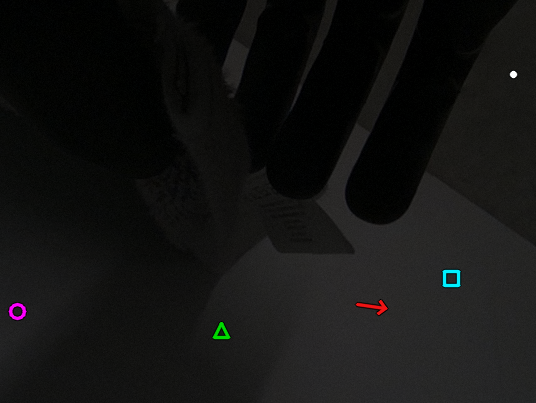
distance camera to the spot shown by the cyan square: 0.458 m.
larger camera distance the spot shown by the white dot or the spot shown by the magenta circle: The spot shown by the white dot.
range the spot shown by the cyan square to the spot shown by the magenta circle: 0.375 m.
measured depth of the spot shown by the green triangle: 0.252 m.
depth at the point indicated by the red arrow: 0.357 m.
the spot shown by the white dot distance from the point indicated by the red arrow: 0.402 m.
